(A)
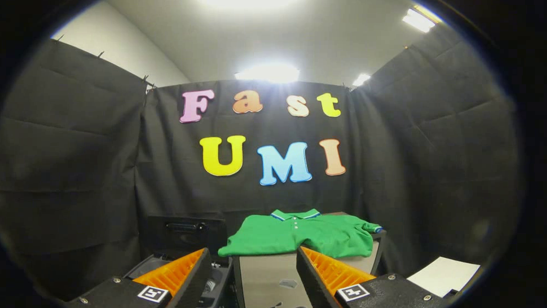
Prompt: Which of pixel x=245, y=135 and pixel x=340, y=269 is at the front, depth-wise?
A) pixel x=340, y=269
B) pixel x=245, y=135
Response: A

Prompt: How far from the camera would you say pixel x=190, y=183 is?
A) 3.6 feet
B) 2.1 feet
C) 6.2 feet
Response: A

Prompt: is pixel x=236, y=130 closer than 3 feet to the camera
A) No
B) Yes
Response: A

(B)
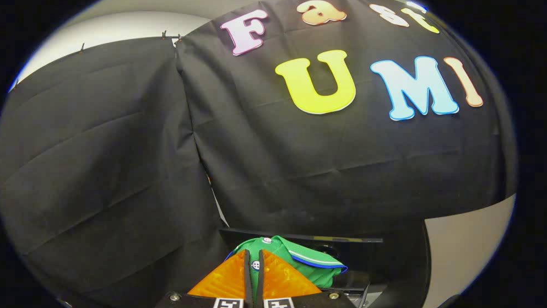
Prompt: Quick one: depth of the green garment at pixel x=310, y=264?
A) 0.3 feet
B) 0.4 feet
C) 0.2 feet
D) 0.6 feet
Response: B

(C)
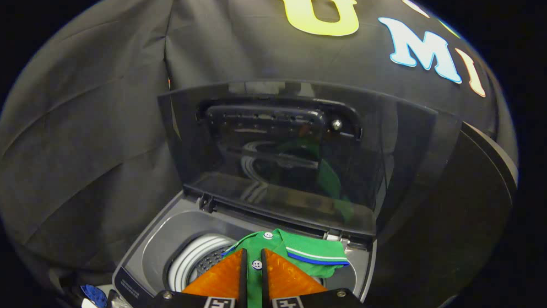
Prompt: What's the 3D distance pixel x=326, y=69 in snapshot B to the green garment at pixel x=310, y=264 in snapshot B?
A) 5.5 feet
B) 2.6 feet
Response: B

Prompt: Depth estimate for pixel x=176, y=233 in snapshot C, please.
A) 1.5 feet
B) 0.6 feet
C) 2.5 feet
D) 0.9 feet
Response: D

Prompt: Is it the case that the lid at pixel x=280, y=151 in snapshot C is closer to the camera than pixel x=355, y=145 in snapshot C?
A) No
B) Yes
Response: A

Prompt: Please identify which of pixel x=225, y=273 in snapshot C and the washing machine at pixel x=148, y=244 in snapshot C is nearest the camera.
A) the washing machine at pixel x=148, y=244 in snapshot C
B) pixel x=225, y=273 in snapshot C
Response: B

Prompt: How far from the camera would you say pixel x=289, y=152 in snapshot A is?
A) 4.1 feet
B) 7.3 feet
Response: A

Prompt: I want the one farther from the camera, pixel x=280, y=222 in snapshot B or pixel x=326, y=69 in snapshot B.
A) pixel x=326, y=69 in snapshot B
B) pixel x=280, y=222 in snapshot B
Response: B

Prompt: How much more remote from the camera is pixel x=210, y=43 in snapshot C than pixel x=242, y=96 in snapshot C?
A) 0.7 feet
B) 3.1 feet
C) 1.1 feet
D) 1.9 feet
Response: C

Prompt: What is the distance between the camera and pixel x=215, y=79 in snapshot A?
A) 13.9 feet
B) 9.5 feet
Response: B

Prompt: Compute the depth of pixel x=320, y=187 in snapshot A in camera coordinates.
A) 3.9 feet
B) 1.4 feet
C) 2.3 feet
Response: A

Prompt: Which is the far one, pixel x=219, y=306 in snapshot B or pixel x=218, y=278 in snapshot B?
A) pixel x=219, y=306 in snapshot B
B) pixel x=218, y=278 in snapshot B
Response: B

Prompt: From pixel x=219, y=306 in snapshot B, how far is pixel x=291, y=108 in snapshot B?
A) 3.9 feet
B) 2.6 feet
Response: B

